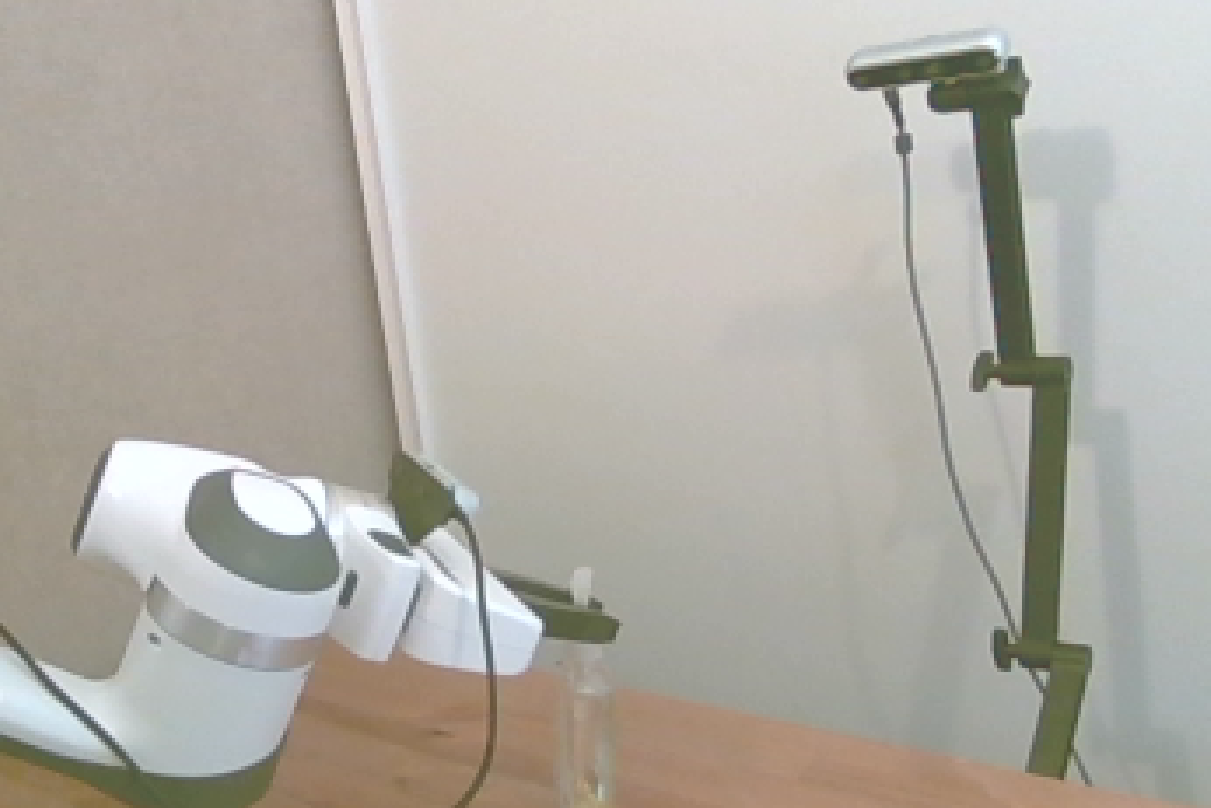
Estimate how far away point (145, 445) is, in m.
0.764
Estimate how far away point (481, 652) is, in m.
0.782
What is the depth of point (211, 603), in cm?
67.7
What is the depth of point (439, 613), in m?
0.774
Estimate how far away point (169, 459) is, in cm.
73.0
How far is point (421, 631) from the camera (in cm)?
77.7
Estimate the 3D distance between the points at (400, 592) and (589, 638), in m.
0.185
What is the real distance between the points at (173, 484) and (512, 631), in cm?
20.8
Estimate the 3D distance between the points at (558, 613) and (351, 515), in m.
0.213
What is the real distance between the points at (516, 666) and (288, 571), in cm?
16.9
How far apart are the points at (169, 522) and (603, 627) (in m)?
0.315
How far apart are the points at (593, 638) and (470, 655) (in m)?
0.148
